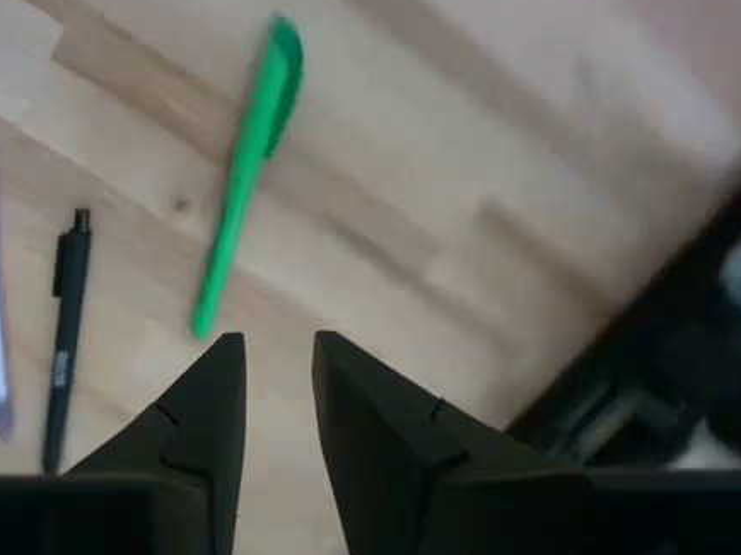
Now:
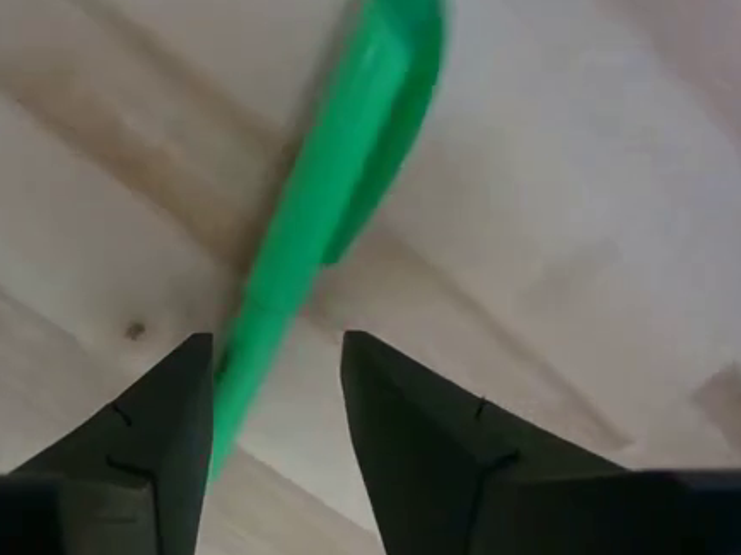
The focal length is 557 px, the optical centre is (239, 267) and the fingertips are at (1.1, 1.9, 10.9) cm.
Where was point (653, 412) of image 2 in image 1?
[450, 230]
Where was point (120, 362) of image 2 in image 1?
[173, 226]
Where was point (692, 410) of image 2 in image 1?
[475, 230]
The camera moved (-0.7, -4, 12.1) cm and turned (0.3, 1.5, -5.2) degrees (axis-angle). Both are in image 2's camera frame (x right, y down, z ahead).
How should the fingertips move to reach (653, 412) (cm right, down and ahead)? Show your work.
In image 1: (450, 230)
Lens distortion: small
Without the rotation = (450, 230) rotated by (-0.3, -1.5, 5.2) degrees = (436, 252)
Parallax in x = 436 − 653 = -217 px
Pixels from centre = 436 − 239 = 197 px
Depth = (focal length × move right − pixels from centre × move ahead) ÷ parallax = (557 × (-0.7) − 197 × 12.1) ÷ (-217) = (-389.9 − 2383.7) ÷ (-217) = -2773.6 ÷ (-217) = 12.8 cm
Right of the camera ≈ 9.7 cm
Down from the camera ≈ 3.4 cm
From the fingertips = (right, down, depth) − fingertips = (9.7, 3.4, 12.8) − (1.1, 1.9, 10.9) = (8.6, 1.5, 1.9) cm
Between the fingers? no
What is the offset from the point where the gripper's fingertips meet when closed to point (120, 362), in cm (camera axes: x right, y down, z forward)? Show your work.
In image 1: (173, 226)
Lens distortion: small
Without the rotation = (173, 226) rotated by (-0.3, -1.5, 5.2) degrees = (162, 222)
Parallax in y = 222 − 362 = -140 px
Pixels from centre = 222 − 267 = -45 px
Depth = (focal length × move down − pixels from centre × move ahead) ÷ parallax = (557 × (-4) − (-45) × 12.1) ÷ (-140) = (-2228 − (-544.5)) ÷ (-140) = -1683.5 ÷ (-140) = 12.0 cm
Right of the camera = (x − centre x) × depth ÷ focal length = (120 − 239) × 12.0 ÷ 557 = -2.6 cm
Down from the camera = (y − centre y) × depth ÷ focal length = (362 − 267) × 12.0 ÷ 557 = 2.0 cm
From the fingertips = (right, down, depth) − fingertips = (-2.6, 2.0, 12.0) − (1.1, 1.9, 10.9) = (-3.7, 0.1, 1.1) cm
Between the fingers? maybe
